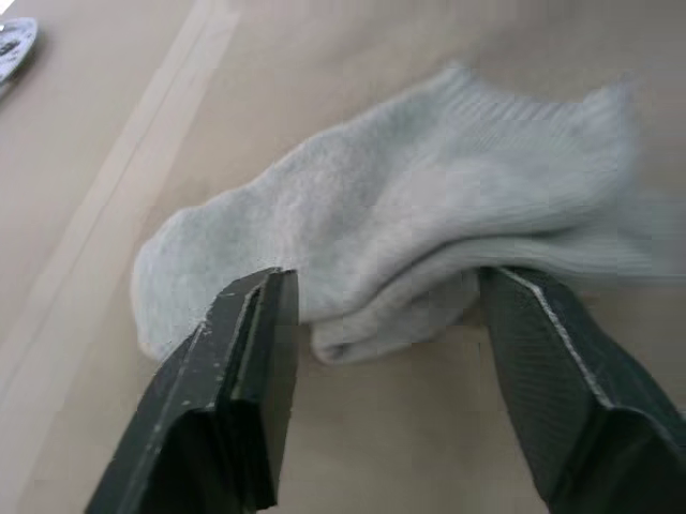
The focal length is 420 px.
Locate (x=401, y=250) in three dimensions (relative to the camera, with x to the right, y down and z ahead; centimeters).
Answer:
(1.3, -0.1, 9.2)

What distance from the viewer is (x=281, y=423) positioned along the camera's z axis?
0.067m

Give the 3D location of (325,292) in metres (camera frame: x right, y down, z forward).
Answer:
(-0.005, 0.010, 0.114)

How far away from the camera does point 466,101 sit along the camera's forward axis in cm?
14.7

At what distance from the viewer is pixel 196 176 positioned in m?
0.225

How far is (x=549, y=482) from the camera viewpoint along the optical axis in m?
0.065

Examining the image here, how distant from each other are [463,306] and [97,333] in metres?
0.164

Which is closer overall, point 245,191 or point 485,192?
point 485,192

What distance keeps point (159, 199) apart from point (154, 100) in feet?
0.365

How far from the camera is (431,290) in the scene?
0.100 m

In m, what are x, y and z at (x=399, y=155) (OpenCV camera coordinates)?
(0.019, -0.034, 0.143)

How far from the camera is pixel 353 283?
0.352 feet

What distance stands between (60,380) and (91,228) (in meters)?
0.092

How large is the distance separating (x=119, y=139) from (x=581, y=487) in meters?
0.310

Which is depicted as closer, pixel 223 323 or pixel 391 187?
pixel 223 323

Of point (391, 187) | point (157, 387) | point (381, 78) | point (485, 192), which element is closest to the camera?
point (157, 387)

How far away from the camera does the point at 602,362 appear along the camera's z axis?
0.060 metres

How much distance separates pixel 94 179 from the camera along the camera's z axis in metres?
0.265

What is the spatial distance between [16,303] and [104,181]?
8.5 cm

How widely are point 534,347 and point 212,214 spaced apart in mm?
122

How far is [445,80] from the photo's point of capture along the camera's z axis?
0.155 meters

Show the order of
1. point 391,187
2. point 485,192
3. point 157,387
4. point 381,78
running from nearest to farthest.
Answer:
point 157,387, point 485,192, point 391,187, point 381,78

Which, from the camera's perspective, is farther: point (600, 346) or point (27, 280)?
point (27, 280)
